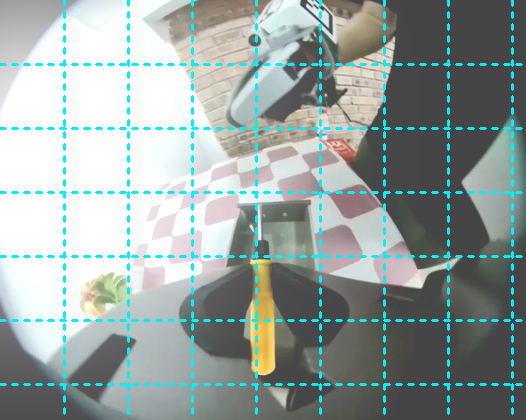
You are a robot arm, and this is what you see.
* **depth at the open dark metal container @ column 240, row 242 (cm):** 18.2
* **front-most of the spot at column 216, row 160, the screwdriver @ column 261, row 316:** screwdriver @ column 261, row 316
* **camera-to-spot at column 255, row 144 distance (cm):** 68.3
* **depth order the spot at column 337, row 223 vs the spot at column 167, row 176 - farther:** spot at column 167, row 176
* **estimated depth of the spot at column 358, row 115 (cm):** 57.5
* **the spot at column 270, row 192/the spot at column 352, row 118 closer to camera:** spot at column 270, row 192
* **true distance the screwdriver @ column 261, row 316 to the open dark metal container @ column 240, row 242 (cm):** 10.7
